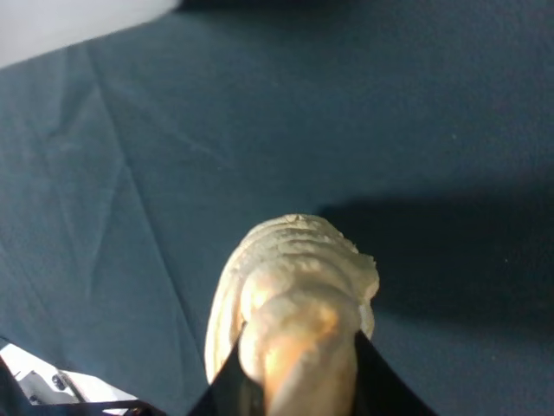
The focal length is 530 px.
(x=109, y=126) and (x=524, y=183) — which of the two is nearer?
(x=524, y=183)

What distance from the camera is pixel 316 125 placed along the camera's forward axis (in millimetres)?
219

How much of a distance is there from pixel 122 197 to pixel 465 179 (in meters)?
0.20

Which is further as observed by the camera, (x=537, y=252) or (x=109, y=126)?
(x=109, y=126)

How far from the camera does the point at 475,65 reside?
0.17 meters

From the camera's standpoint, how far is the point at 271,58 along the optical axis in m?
0.22

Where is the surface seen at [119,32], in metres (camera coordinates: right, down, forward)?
(-0.077, -0.086, 0.259)

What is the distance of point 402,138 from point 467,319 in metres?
0.08

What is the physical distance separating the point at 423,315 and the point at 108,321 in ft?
0.82

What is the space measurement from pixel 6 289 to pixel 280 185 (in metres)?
0.34

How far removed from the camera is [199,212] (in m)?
0.28

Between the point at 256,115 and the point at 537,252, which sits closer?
the point at 537,252

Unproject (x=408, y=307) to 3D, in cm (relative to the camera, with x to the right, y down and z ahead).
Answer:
(5.7, 4.3, 23.4)

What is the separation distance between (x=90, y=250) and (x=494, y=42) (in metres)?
0.29

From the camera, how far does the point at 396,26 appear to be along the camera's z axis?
185 mm

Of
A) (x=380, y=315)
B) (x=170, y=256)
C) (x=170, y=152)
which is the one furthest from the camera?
(x=170, y=256)

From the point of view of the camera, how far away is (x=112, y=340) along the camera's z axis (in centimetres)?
40.3

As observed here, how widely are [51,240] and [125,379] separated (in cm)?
12.4

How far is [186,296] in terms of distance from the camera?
326 mm

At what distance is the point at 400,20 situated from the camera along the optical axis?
18.3 centimetres

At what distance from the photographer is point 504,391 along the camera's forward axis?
0.23 m

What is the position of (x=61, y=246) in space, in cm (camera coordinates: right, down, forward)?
(-15.7, 2.7, 38.4)

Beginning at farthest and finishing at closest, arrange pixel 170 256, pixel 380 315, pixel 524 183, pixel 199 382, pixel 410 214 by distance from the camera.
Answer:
pixel 199 382
pixel 170 256
pixel 380 315
pixel 410 214
pixel 524 183
